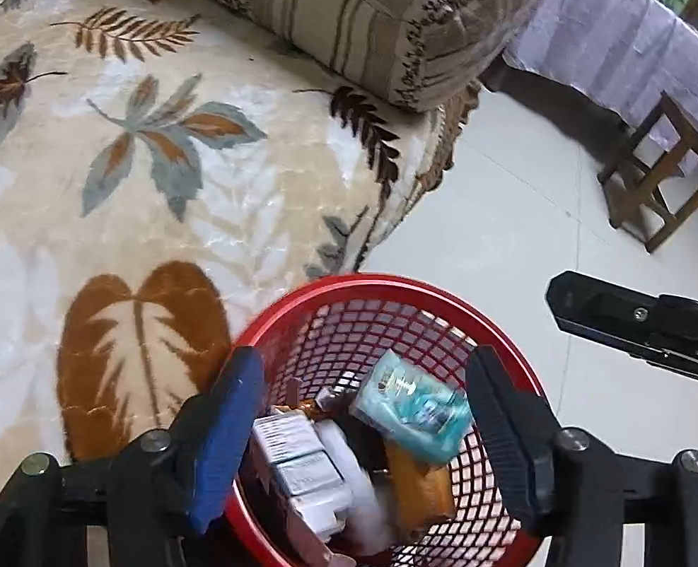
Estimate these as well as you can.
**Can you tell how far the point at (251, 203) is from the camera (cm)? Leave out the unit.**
28.9

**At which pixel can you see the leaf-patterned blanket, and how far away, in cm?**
(14, 167), 22.6 cm

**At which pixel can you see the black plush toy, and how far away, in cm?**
Black plush toy not visible

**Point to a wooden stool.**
(665, 167)

